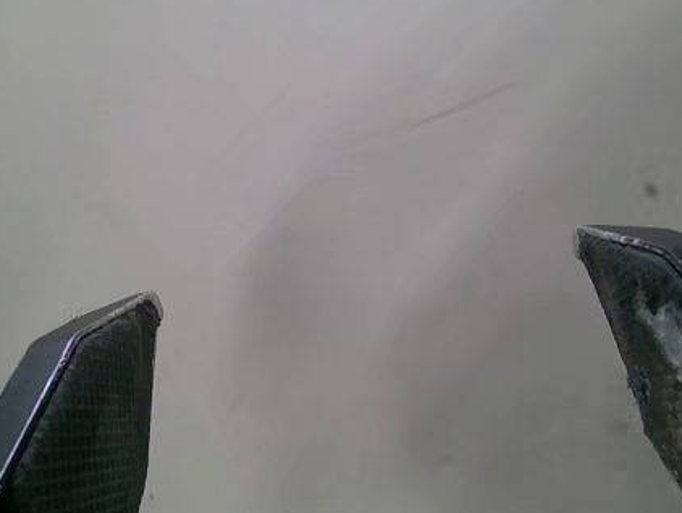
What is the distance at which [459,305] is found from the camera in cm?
12.8

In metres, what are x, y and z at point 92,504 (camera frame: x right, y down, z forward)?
(-0.028, 0.028, 0.070)

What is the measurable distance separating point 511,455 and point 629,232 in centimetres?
4.3

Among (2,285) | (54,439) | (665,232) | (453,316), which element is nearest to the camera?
(54,439)

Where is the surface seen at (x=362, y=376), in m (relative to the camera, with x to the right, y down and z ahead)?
(0.004, 0.024, 0.130)

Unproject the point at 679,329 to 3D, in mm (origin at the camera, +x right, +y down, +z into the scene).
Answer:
(39, 8, 75)

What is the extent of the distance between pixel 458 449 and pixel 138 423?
5.9 centimetres

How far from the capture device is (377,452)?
12.4 cm

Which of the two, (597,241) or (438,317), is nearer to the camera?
(597,241)

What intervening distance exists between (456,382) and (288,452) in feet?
0.12

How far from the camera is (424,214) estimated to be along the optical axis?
0.448 feet

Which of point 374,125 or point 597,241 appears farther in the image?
point 374,125

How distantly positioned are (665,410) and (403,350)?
5.6 centimetres

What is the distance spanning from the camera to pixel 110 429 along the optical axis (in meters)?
0.08

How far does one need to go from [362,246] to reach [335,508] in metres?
0.05

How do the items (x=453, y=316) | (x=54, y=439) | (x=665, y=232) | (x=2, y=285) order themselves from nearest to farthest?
1. (x=54, y=439)
2. (x=665, y=232)
3. (x=453, y=316)
4. (x=2, y=285)

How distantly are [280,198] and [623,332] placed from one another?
3.26 inches

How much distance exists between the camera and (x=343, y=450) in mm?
126

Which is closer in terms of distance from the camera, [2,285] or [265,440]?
[265,440]

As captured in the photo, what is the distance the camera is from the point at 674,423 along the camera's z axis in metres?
0.08

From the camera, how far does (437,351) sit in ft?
0.41

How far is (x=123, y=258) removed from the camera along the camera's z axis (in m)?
0.16

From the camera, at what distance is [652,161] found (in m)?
0.12
